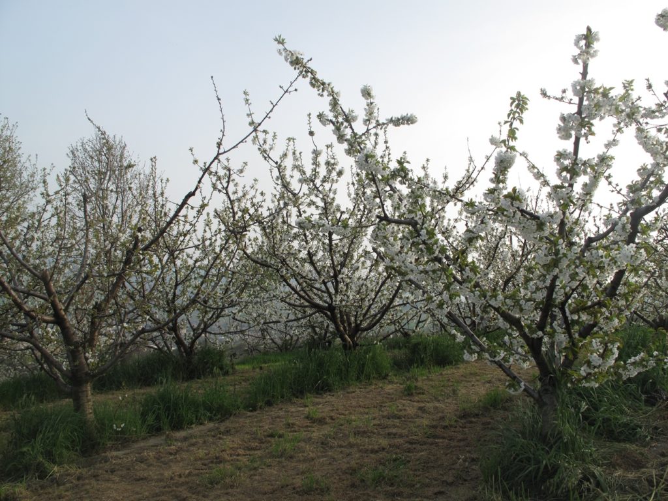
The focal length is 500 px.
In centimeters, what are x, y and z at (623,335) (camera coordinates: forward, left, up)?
(496, -289, -85)

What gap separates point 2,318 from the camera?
466 centimetres

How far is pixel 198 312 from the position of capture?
23.5 feet

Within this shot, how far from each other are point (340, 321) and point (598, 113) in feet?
14.4

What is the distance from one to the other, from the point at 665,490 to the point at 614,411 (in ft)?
2.75

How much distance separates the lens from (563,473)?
2.91 m

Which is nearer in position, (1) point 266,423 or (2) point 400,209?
(2) point 400,209

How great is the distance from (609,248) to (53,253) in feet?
17.9

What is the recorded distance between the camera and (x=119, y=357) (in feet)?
14.4

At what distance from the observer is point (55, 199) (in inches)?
210

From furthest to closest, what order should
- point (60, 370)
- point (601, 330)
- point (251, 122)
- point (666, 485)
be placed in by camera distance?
point (251, 122) > point (60, 370) > point (601, 330) > point (666, 485)

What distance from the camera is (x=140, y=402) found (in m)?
4.96

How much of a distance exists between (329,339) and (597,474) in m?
6.03

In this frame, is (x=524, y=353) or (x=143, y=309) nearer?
(x=524, y=353)

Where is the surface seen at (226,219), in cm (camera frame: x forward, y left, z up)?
(683, 148, 43)

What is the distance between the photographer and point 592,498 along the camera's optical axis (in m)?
2.78

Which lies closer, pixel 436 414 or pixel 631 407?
pixel 631 407

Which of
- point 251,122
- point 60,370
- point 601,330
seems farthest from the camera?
point 251,122

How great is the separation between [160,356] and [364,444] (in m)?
4.17

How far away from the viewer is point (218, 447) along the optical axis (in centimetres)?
416

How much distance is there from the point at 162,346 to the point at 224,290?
9.13 feet

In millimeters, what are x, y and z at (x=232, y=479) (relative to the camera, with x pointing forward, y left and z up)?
(3555, 725, -1635)

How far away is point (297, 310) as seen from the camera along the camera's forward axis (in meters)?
8.09
